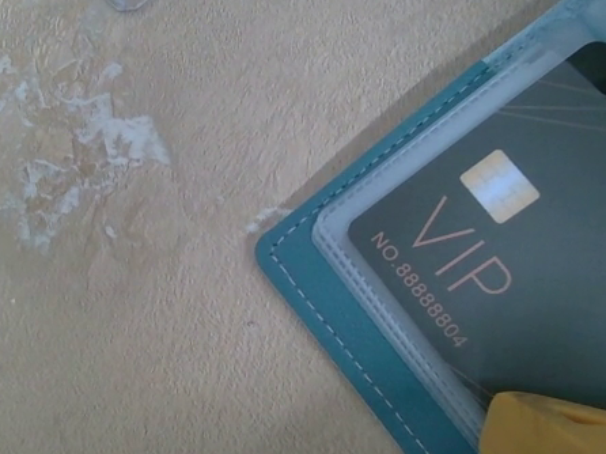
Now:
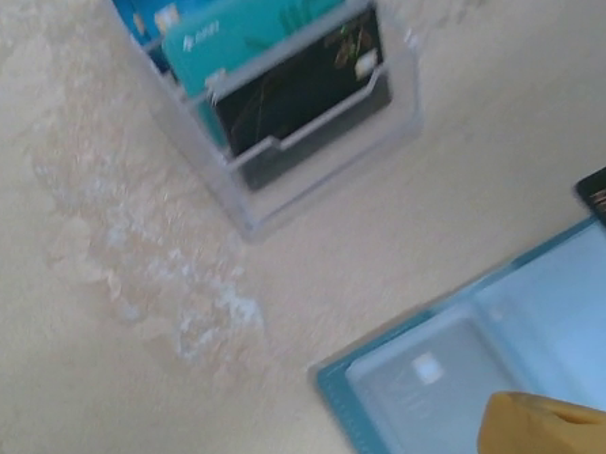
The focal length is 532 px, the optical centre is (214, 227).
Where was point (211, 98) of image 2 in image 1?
out of view
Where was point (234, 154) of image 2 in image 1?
out of view
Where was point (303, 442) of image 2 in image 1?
[266, 365]
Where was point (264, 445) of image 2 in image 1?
[193, 380]
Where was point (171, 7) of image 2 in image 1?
out of view
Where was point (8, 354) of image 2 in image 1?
out of view
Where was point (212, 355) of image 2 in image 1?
[83, 231]
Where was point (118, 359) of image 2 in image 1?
out of view
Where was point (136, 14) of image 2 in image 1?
out of view
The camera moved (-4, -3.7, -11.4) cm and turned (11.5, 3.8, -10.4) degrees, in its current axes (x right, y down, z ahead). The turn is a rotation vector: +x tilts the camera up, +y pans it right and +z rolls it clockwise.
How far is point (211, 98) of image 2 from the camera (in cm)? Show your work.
Same point in image 1: out of view, so can't triangulate
Depth ≈ 22.2 cm
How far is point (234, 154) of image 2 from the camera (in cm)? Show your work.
Same point in image 1: out of view, so can't triangulate
Depth ≈ 23.3 cm
